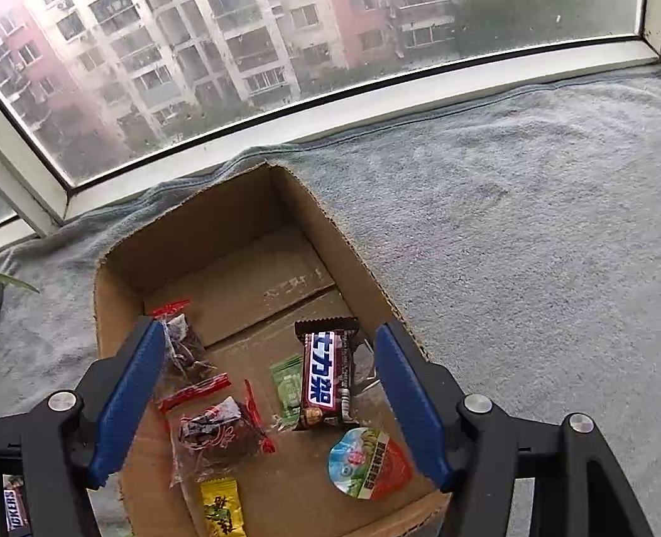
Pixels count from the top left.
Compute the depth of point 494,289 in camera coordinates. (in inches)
~10.0 inches
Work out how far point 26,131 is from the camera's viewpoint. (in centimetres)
~32.1 centimetres
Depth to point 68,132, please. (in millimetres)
~344 millimetres
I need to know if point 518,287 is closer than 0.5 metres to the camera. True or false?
true
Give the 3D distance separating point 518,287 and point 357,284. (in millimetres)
~118 millimetres
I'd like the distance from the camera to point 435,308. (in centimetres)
~25.8 centimetres
